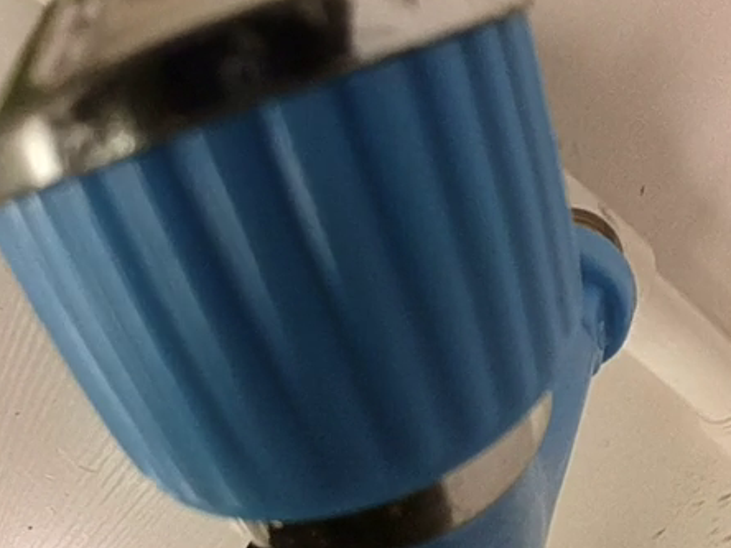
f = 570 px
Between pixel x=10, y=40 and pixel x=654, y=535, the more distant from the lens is pixel x=654, y=535.
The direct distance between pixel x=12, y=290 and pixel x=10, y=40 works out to 93 mm.
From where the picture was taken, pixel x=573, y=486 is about 196 mm away.
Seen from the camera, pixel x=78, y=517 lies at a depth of 202 mm.
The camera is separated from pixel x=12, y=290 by 183 mm.
